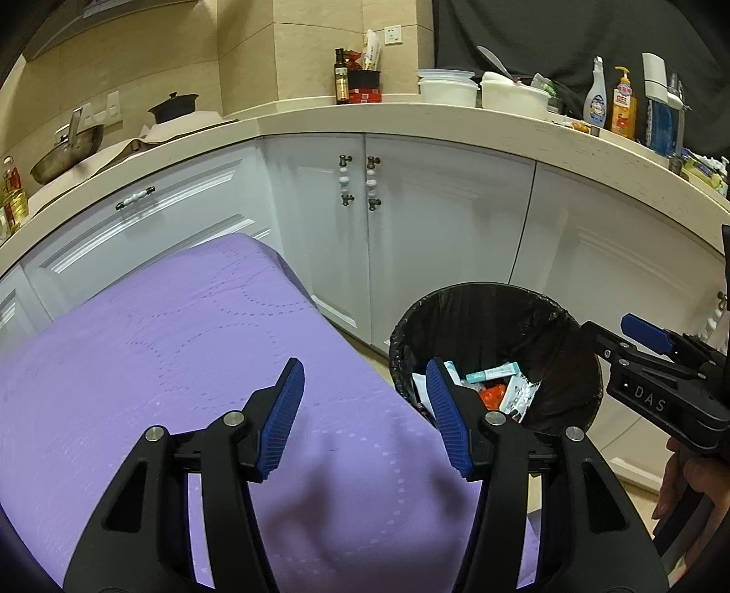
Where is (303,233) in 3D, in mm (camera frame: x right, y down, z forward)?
(-197, -189, 840)

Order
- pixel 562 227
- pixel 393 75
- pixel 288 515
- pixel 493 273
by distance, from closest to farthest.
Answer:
pixel 288 515 < pixel 562 227 < pixel 493 273 < pixel 393 75

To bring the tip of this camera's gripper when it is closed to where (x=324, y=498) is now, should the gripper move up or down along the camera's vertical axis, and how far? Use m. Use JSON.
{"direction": "down", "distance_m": 0.080}

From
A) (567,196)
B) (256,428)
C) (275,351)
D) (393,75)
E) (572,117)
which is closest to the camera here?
(256,428)

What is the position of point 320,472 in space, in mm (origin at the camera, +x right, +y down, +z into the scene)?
(-28, 104, 140)

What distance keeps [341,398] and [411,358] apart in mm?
193

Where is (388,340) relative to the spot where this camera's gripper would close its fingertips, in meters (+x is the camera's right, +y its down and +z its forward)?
(0.063, 0.101, 0.701)

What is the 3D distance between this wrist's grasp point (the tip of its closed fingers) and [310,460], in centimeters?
7.5

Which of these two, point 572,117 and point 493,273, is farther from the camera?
point 572,117

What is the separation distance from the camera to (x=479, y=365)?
1.372 ft

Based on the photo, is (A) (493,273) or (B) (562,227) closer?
(B) (562,227)

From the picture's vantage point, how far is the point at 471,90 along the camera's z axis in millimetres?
598

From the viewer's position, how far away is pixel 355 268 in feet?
2.464

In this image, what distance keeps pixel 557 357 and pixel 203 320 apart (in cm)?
45.6

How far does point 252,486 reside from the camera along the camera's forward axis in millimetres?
130

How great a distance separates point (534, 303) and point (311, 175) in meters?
0.592

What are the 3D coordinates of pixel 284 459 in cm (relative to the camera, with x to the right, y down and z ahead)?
(-5.1, 10.0, 14.6)

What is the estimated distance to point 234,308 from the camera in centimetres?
25.8

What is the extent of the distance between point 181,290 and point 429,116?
1.441ft

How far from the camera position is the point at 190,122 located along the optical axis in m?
0.615

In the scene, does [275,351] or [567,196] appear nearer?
[275,351]

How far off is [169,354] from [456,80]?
0.861 meters

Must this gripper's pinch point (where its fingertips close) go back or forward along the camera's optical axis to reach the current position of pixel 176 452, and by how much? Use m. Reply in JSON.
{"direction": "back", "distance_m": 0.069}

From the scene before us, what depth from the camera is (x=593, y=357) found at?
26.7 centimetres

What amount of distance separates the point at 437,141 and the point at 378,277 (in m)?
0.372

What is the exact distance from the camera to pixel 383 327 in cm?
81.6

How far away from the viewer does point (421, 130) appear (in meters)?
0.404
